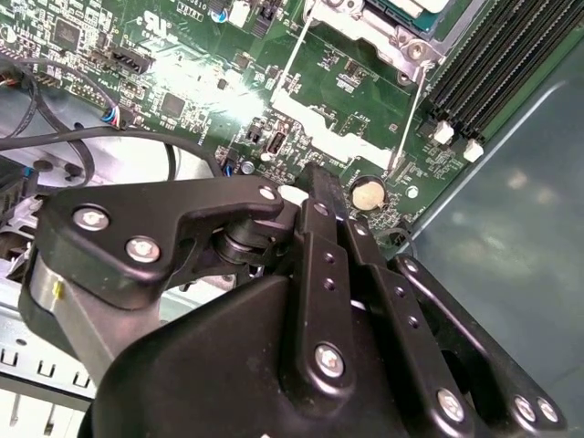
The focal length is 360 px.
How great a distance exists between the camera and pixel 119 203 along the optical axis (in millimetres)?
81

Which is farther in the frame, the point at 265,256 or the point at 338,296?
the point at 265,256

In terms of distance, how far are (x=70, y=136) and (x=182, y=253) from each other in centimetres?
13.7

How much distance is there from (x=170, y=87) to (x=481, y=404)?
7.57 inches

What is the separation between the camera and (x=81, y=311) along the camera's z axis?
68 millimetres

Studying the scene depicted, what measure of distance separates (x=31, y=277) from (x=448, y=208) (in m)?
0.206

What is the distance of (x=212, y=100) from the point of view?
0.197 m

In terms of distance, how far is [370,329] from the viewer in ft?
0.301

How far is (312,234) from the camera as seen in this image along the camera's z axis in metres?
0.105

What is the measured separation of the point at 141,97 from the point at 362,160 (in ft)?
0.423

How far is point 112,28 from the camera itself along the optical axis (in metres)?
0.178

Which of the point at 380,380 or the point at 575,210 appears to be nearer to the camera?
the point at 380,380

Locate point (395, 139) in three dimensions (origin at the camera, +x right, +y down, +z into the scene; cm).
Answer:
(6.0, -4.4, 20.6)

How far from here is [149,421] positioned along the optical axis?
49mm

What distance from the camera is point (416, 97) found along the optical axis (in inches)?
7.42

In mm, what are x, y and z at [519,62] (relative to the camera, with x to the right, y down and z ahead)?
(115, -77, 180)

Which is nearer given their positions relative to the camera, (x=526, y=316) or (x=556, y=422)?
(x=556, y=422)

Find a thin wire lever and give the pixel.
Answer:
[412, 111]
